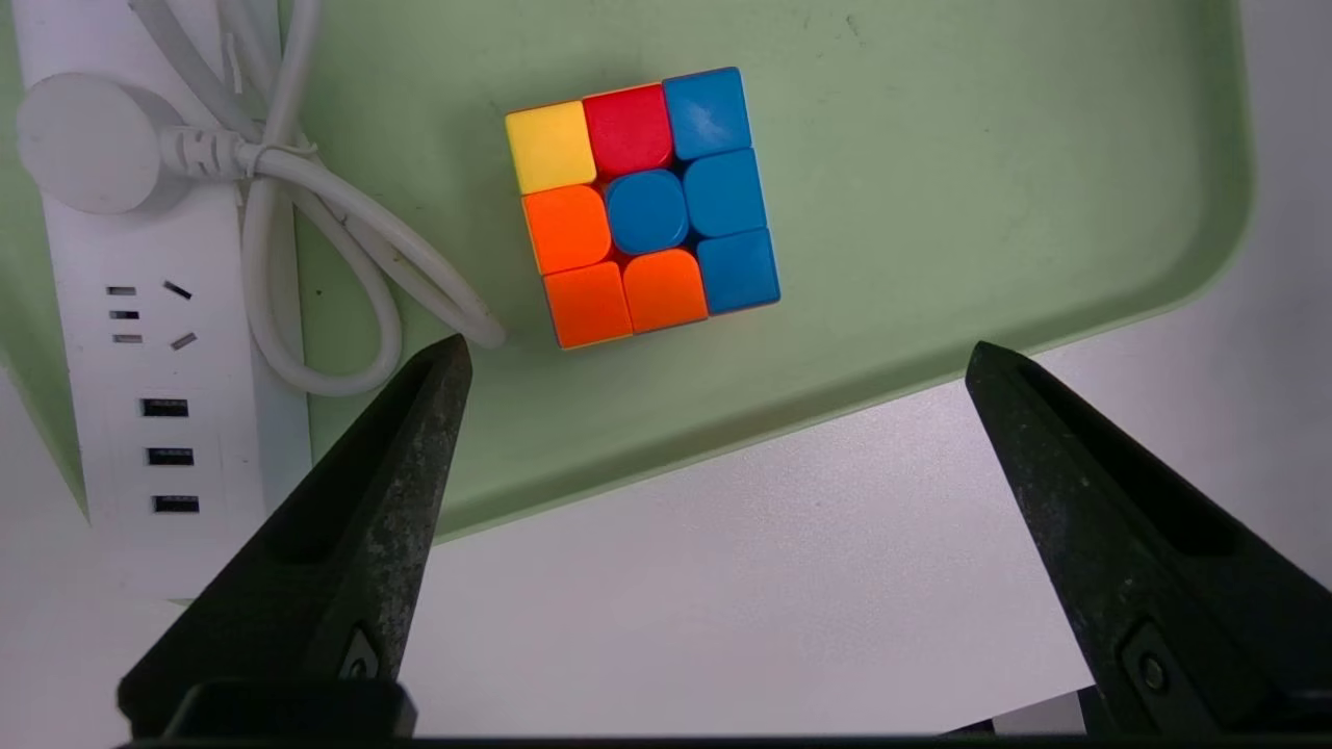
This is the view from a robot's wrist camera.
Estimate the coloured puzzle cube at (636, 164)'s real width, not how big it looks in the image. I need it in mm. Looks like 54 millimeters.
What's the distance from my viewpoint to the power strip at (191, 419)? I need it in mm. The camera is 183 millimeters from the power strip at (191, 419).
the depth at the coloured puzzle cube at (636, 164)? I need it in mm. Its depth is about 154 millimeters.
